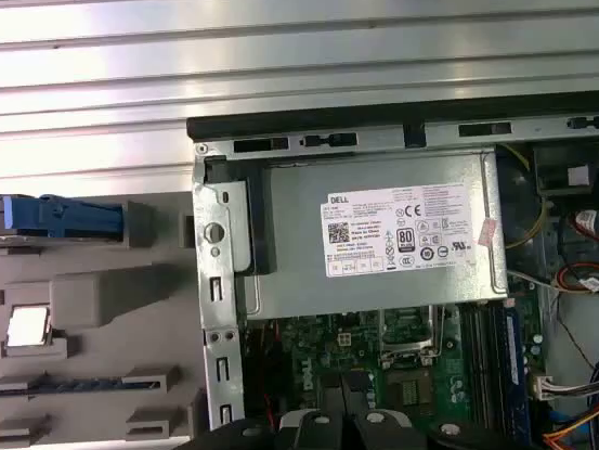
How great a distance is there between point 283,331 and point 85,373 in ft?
0.568

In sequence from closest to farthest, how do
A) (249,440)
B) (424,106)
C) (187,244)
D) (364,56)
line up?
(249,440)
(424,106)
(187,244)
(364,56)

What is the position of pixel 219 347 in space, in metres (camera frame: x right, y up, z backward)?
(-0.038, -0.058, -0.204)

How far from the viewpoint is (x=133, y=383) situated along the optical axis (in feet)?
1.149

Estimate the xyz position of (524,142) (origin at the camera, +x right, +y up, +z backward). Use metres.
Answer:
(0.117, 0.043, -0.217)

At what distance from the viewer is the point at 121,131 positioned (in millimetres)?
385

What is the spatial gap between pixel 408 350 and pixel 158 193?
9.85 inches

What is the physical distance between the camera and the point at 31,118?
38.7cm

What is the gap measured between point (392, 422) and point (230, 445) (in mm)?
42

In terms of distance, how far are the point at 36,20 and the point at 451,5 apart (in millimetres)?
377

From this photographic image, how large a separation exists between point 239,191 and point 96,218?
142mm

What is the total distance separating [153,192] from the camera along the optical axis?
0.381 meters

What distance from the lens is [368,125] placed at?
21.0 cm

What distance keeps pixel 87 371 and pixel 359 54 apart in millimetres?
364

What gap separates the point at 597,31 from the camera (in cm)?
38.7

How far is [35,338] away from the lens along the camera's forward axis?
1.174 ft

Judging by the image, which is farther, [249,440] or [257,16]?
[257,16]

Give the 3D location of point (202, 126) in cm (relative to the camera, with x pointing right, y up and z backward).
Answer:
(-4.7, 4.8, -20.9)

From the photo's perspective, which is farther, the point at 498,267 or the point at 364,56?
the point at 364,56

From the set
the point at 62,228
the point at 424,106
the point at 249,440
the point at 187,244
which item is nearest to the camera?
the point at 249,440

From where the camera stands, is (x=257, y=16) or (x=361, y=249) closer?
(x=361, y=249)

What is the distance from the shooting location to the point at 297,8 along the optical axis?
1.273 feet

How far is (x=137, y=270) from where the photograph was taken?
307 mm
